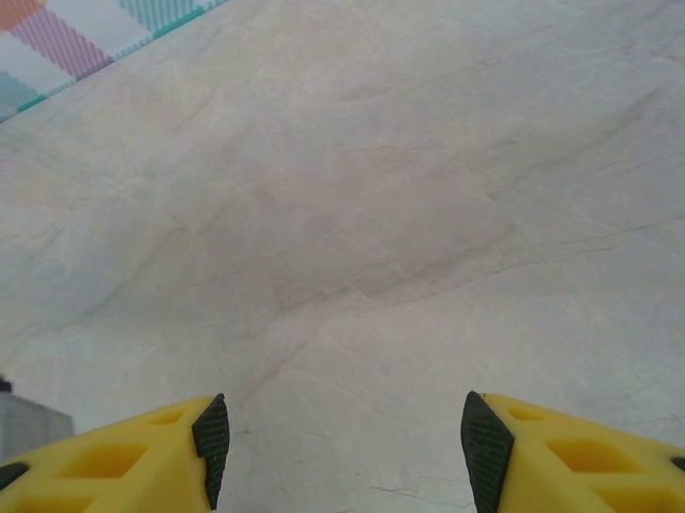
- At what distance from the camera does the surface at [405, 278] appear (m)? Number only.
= 0.25
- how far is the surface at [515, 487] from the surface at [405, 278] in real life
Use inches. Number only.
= 7
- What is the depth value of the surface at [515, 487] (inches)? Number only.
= 3
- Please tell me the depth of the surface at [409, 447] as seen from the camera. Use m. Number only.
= 0.21
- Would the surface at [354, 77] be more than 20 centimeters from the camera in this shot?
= yes
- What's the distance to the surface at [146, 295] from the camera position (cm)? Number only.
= 36
